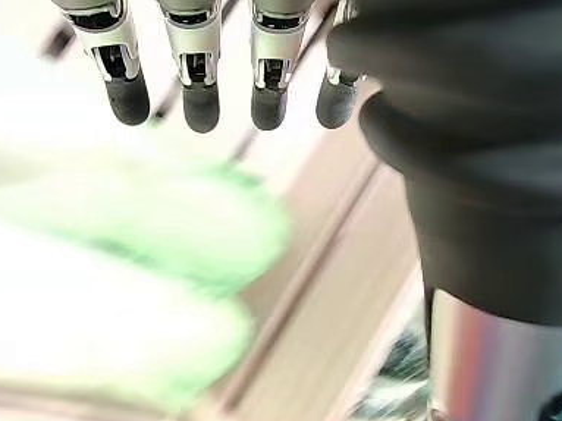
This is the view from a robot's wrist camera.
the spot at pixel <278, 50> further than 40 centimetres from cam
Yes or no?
no
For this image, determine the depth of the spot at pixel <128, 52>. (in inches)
Looks like 5.3 inches.
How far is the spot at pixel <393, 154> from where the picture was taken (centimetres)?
Depth: 6.0 centimetres.
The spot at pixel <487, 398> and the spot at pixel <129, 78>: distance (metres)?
Roughly 0.129 metres.
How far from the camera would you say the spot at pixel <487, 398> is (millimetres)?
The camera is 67 millimetres from the spot at pixel <487, 398>.
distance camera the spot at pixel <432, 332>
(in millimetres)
I'd say 71 millimetres.
